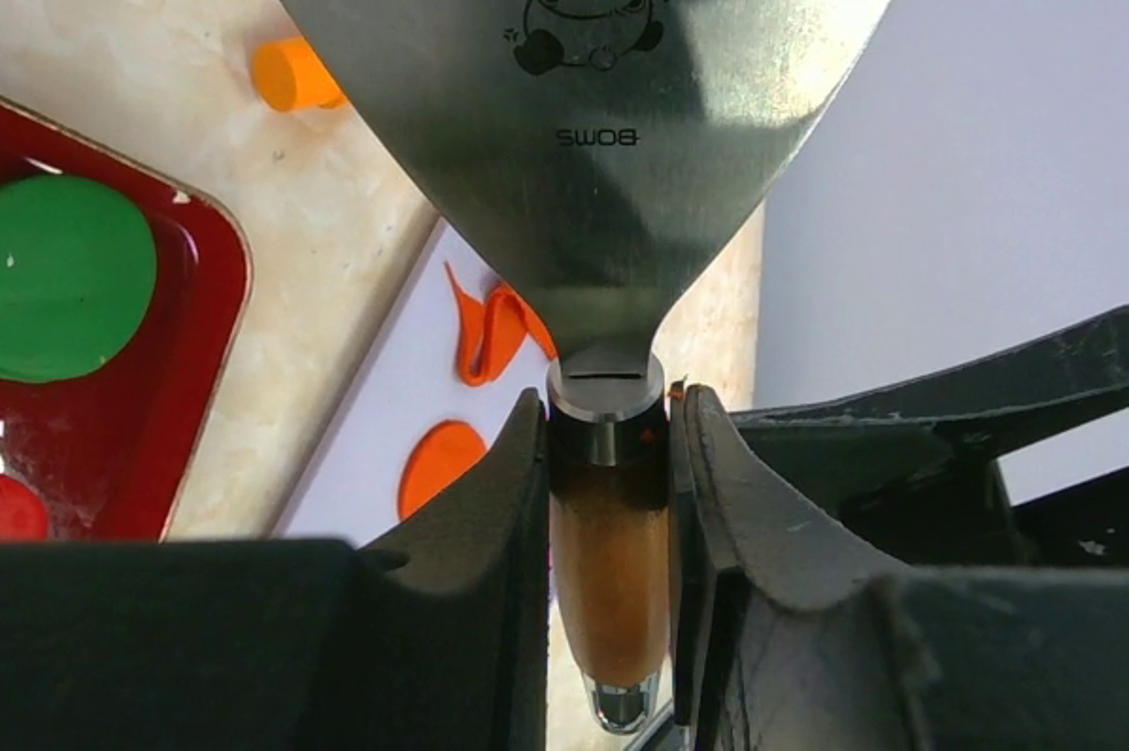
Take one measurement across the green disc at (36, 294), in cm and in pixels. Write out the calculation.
True size ~ 6.0 cm
Edge pixels: (36, 178), (36, 382)
Size in pixels = 382 - 178 = 204 px
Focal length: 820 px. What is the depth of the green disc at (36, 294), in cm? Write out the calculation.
Depth = focal length * true size / size in pixels = 820 * 6.0 / 204 = 24.1 cm
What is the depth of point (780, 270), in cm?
85.0
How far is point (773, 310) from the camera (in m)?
0.858
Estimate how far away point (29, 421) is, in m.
0.244
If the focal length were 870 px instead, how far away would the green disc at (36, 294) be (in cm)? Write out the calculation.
Depth = focal length * true size / size in pixels = 870 * 6.0 / 204 = 25.6 cm
